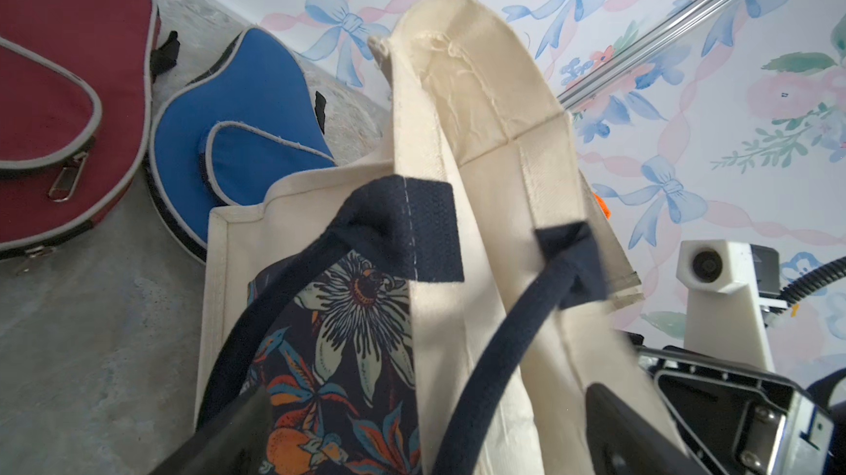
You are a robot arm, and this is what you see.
- In this wrist-camera image, is the blue case at <237, 134> closer to the camera than the canvas bag at <482, 132> or farther from it?
(A) farther
(B) closer
- (A)
- Horizontally, is the blue case at <237, 134> to the left or right of the gripper in the frame?
(A) right
(B) left
- (B)
- From the camera's view, to reach the blue case at <237, 134>, which way must the canvas bag at <482, 132> travel horizontally?
(A) right
(B) left
- (B)
- In the camera frame, which vertical direction should the end effector take to reach the blue case at <237, 134>: down or up?
(A) down
(B) up
- (B)
